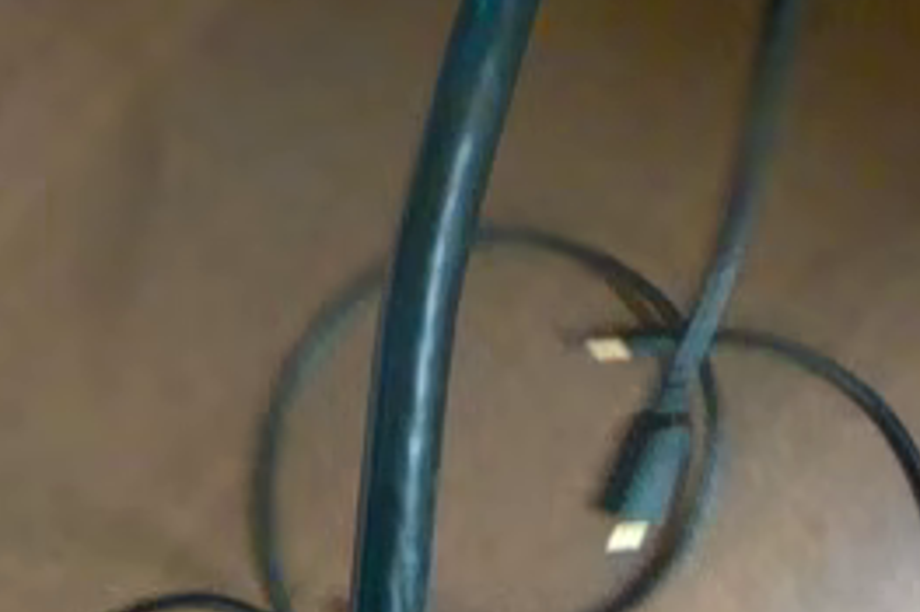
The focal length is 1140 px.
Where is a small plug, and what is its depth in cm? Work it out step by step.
Pixel: (655, 438)
Edge pixels: (617, 549), (668, 415)
Apparent size = √((668 - 617)² + (549 - 415)²) = 143 px
True size ≈ 5.4 cm
Depth = focal length · true size / apparent size = 1140 · 5.4 / 143 = 43.0 cm
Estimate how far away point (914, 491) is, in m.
0.418
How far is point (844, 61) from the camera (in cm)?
44.4
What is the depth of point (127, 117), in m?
0.477
